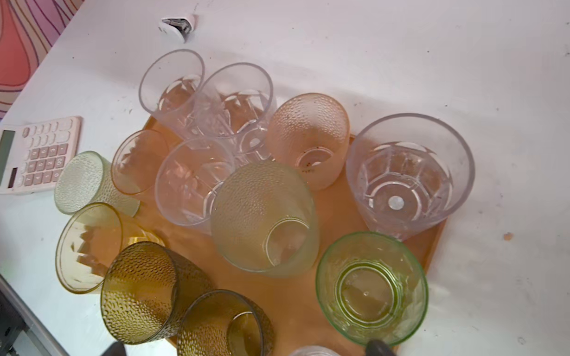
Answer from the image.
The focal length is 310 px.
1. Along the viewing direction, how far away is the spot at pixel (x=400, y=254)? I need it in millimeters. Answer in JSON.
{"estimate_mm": 244}
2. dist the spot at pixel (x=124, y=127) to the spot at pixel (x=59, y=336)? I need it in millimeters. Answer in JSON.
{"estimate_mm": 280}
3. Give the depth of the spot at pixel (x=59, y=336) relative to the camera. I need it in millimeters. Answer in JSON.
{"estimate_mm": 350}
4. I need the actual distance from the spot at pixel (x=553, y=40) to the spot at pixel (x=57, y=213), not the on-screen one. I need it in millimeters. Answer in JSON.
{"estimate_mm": 633}
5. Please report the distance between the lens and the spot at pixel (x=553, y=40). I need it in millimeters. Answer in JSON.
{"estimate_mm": 356}
